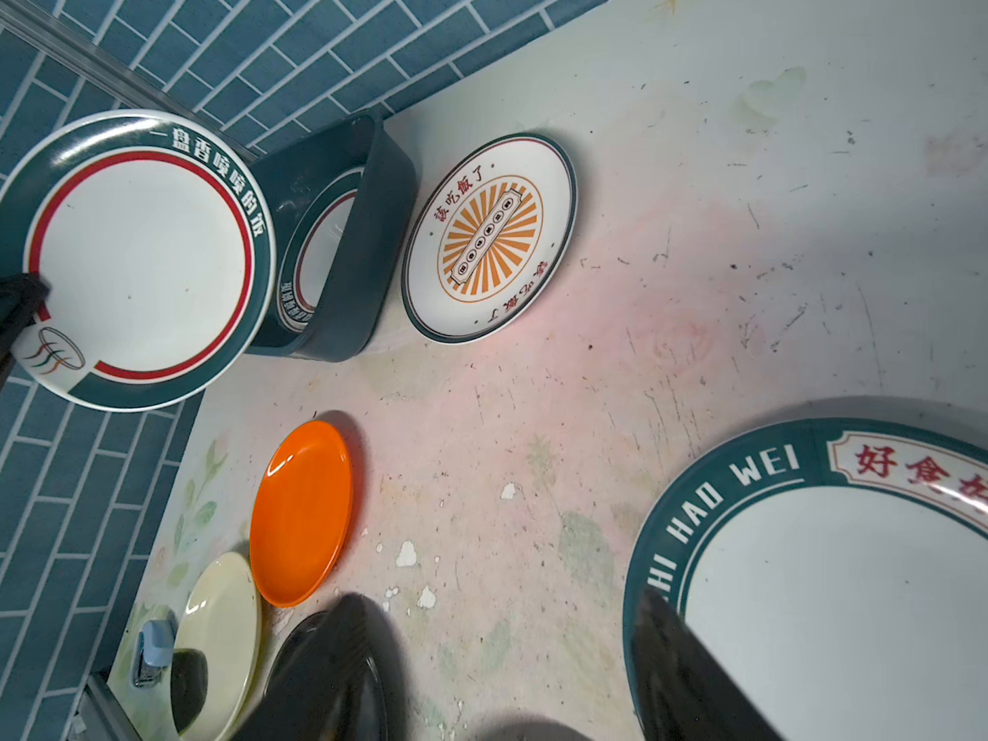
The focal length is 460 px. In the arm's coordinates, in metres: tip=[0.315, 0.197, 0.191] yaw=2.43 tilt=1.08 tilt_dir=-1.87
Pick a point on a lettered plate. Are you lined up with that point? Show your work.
Lettered plate: at (130, 208)
Going straight down, the gripper lands at: (706, 607)
Gap right in the image ~ -0.258 m
Gap up in the image ~ 0.217 m
Image right, in the arm's axes = (cos(yaw), sin(yaw)) = (cos(2.43), sin(2.43)) = (-0.757, 0.653)
Image up, in the arm's axes = (-sin(yaw), cos(yaw)) = (-0.653, -0.757)
Move = gap right * image right + gap up * image up = -0.258 * (-0.757, 0.653) + 0.217 * (-0.653, -0.757) = (0.054, -0.333) m
Goal = tip + move = (0.315, 0.197) + (0.054, -0.333) = (0.369, -0.136) m
Length of the move = sqrt(0.054**2 + (-0.333)**2) = 0.337 m
Lined up (within 0.02 m)? 0.337 >= 0.02, so no
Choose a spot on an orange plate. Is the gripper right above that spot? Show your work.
Orange plate: at (306, 488)
Going straight down, the gripper lands at: (706, 607)
Gap right in the image ~ -0.341 m
Gap up in the image ~ 0.093 m
Image right, in the arm's axes = (cos(yaw), sin(yaw)) = (cos(2.43), sin(2.43)) = (-0.757, 0.653)
Image up, in the arm's axes = (-sin(yaw), cos(yaw)) = (-0.653, -0.757)
Move = gap right * image right + gap up * image up = -0.341 * (-0.757, 0.653) + 0.093 * (-0.653, -0.757) = (0.197, -0.293) m
Goal = tip + move = (0.315, 0.197) + (0.197, -0.293) = (0.512, -0.096) m
Length of the move = sqrt(0.197**2 + (-0.293)**2) = 0.353 m
Lined up (within 0.02 m)? 0.353 >= 0.02, so no
